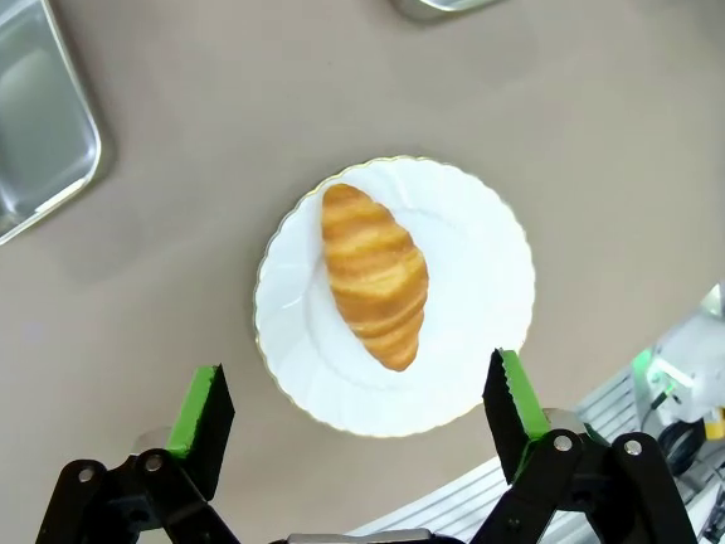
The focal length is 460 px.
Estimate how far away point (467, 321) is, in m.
0.356
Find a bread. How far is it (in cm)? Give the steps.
Position in the image: (375, 276)
Edge pixels: (330, 289), (424, 260)
Span in the image = √((424 - 330)² + (289 - 260)²) = 98 px
True span ≈ 6.7 cm
Distance = focal length × true span / span in the image = 460 × 6.7 / 98 = 31.4 cm
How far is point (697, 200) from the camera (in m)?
0.376
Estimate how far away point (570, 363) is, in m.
0.385
